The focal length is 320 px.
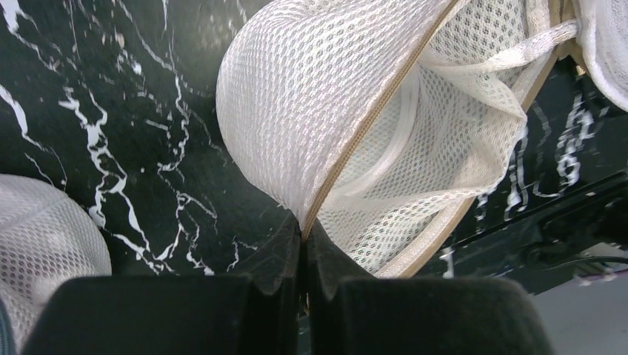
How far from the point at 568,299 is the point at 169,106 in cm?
56.5

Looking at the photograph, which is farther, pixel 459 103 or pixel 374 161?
pixel 374 161

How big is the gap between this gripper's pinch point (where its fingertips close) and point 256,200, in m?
0.157

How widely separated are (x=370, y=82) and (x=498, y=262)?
38.0 centimetres

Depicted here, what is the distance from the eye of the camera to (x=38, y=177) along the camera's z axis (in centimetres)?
25.4

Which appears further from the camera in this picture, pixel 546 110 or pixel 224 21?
pixel 546 110

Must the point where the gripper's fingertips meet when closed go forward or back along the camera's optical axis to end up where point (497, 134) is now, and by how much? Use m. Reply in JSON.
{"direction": "forward", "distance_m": 0.042}

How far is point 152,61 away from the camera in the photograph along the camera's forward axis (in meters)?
0.245

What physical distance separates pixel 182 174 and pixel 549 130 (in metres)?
0.383

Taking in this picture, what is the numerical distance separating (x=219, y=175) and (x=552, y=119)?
0.354m

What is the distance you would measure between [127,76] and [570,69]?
0.422m

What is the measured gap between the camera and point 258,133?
151 millimetres

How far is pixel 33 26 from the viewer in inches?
8.77

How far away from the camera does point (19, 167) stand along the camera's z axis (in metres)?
0.248

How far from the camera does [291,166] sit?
0.429ft

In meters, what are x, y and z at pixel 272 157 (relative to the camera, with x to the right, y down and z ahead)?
(-0.016, -0.010, 0.142)

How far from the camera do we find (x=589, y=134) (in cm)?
36.1

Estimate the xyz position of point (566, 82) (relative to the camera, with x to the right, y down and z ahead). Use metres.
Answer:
(0.272, -0.103, 0.332)

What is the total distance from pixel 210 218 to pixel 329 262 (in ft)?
0.758

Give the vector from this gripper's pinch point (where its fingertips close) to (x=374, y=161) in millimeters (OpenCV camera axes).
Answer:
(54, -33, 102)

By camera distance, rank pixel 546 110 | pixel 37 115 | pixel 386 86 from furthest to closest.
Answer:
1. pixel 546 110
2. pixel 37 115
3. pixel 386 86

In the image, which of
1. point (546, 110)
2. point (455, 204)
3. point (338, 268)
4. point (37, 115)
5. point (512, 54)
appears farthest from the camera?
point (546, 110)

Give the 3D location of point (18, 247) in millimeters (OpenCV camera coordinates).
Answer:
(-177, 41, 193)

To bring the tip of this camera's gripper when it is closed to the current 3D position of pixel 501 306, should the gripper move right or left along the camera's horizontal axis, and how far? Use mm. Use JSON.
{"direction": "right", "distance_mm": 22}

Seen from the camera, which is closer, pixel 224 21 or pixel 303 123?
pixel 303 123

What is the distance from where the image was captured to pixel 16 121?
0.783 feet

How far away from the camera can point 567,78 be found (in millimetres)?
331
